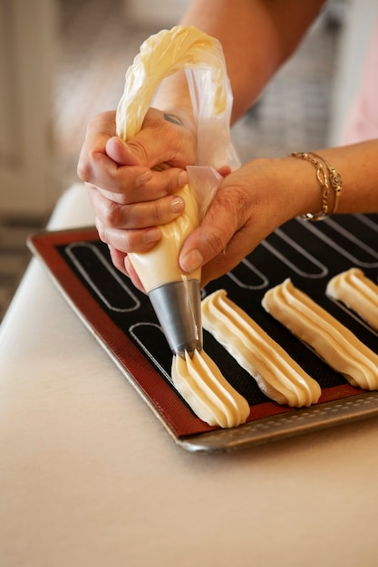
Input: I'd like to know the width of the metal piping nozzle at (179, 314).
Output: roughly 2.8 centimetres
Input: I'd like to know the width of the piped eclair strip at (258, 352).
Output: roughly 2.7 centimetres
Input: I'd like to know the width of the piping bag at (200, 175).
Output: roughly 8.1 centimetres
